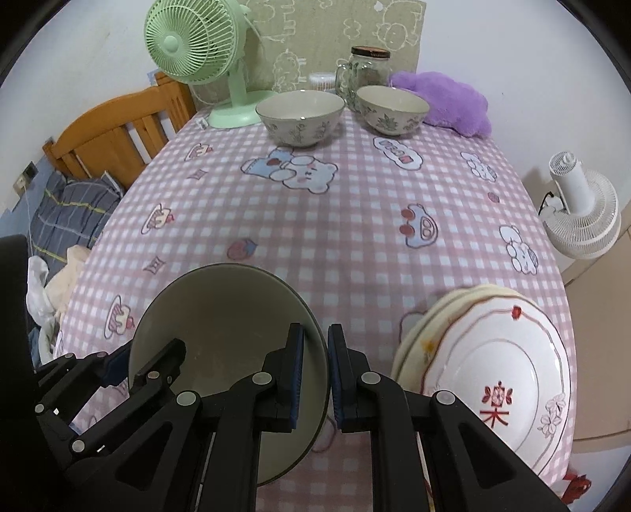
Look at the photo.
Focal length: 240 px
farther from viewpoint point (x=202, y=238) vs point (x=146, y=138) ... Point (x=146, y=138)
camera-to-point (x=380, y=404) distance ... 6 cm
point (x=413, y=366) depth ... 15 cm
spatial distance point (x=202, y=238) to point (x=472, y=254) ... 31 cm
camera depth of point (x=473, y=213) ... 27 cm
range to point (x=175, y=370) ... 12 cm
